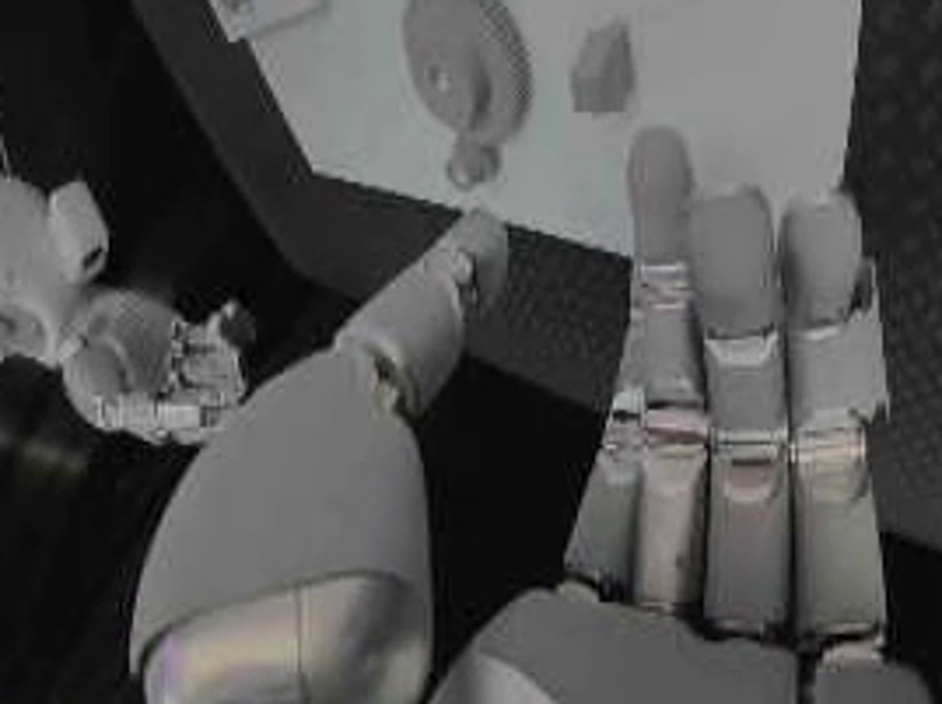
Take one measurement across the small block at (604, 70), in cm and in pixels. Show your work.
True size ≈ 2.4 cm
Endpoints: (604, 26), (604, 113)
Size in the image = 113 - 26 = 87 px
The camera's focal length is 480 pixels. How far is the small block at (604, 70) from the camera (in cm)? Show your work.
Distance from the camera = focal length * true size / size in the image = 480 * 2.4 / 87 = 13.2 cm
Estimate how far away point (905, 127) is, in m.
0.11
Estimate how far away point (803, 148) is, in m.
0.13
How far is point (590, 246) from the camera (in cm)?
23.2
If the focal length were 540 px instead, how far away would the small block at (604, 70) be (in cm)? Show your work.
Distance from the camera = focal length * true size / size in the image = 540 * 2.4 / 87 = 14.9 cm
